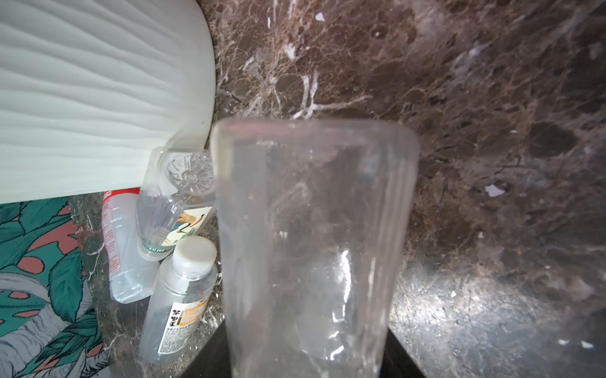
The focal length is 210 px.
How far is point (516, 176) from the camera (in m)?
0.112
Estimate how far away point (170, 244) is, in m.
0.231
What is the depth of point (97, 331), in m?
0.540
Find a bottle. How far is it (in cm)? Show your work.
Pixel: (186, 280)
Opposite edges: (153, 292), (204, 309)
Apparent size = sqrt((204 - 153)^2 + (309 - 292)^2) = 54 px
Real size ≈ 5.3 cm
Depth = focal length * real size / apparent size = 210 * 5.3 / 54 = 20.6 cm
